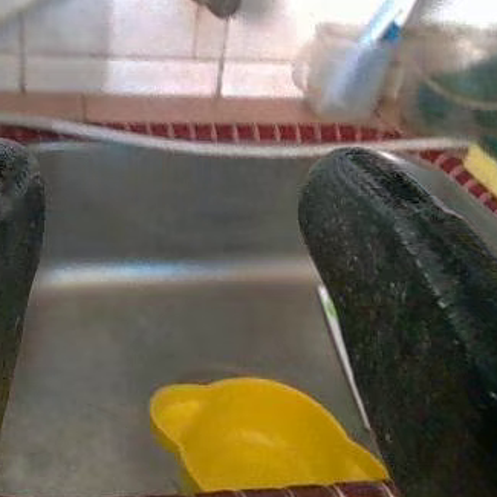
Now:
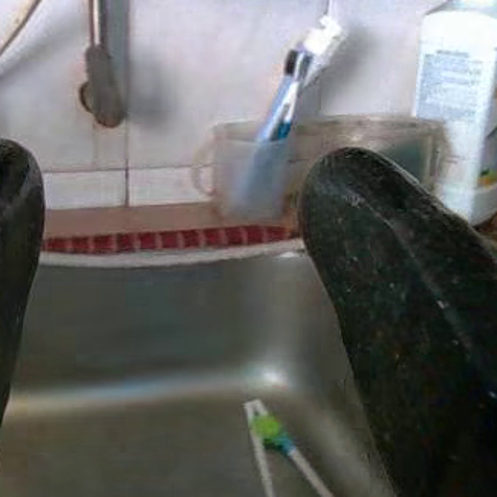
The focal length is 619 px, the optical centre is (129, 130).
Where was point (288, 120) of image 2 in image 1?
[399, 23]
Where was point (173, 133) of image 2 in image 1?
[275, 28]
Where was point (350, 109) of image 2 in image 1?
[458, 16]
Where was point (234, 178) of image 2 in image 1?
[335, 77]
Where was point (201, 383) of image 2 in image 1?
[279, 267]
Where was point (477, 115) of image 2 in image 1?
out of view
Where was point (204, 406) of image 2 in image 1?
[281, 288]
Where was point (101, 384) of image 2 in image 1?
[187, 262]
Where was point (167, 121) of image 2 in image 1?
[270, 15]
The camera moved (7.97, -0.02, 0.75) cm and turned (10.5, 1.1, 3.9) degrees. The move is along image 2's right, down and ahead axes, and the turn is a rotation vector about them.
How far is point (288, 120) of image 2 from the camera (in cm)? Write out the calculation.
Match in image 1: (399, 23)
Lens distortion: small
Corrected for the turn = (399, 23) rotated by (-10.5, -1.1, -3.9) degrees = (377, 121)
Disparity in x = 377 - 288 = 89 px
Pixels from centre = 377 - 129 = 248 px
Depth = (focal length * move right - pixels from centre * move ahead) / disparity = (619 * 7.97 - 248 * 0.75) / 89 = (4933.43 - 186) / 89 = 4747.43 / 89 = 53.3 cm
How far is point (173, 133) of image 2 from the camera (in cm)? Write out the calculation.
Match in image 1: (275, 28)
Lens distortion: small
Corrected for the turn = (275, 28) rotated by (-10.5, -1.1, -3.9) degrees = (257, 133)
Disparity in x = 257 - 173 = 84 px
Pixels from centre = 257 - 129 = 128 px
Depth = (focal length * move right - pixels from centre * move ahead) / disparity = (619 * 7.97 - 128 * 0.75) / 84 = (4933.43 - 96) / 84 = 4837.43 / 84 = 57.6 cm
